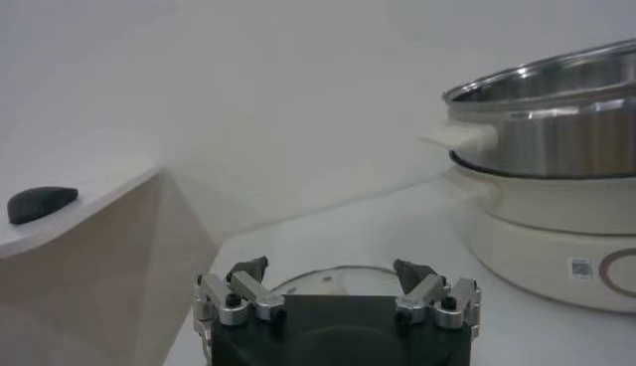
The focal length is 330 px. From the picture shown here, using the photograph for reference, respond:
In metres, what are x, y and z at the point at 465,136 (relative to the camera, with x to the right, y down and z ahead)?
(0.149, -0.048, 0.332)

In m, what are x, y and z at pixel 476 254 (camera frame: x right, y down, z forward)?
(0.212, 0.094, 0.439)

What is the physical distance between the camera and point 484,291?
39.2 cm

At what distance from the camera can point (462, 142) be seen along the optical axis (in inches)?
12.97

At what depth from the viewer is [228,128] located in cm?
68.4

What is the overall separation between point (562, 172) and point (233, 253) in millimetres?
575

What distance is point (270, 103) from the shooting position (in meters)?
0.670

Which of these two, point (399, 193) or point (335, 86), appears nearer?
point (335, 86)

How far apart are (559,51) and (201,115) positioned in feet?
2.452

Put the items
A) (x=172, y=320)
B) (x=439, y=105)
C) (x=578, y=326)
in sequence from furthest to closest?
1. (x=172, y=320)
2. (x=439, y=105)
3. (x=578, y=326)

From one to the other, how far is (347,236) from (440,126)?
0.947ft

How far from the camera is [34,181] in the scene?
709mm

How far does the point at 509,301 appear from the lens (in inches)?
14.51

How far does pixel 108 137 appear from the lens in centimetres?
68.2

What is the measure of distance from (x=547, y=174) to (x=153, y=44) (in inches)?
26.48

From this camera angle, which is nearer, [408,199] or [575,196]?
[575,196]

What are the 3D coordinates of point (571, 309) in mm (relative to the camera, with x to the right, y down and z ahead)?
(262, 130, 336)

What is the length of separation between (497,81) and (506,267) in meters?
0.263

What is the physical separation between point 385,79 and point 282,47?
0.699 ft

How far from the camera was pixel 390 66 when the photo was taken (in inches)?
25.76

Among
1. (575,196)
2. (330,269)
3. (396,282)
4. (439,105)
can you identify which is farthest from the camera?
(439,105)

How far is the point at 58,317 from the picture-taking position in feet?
2.752

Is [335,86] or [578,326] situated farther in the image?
[335,86]
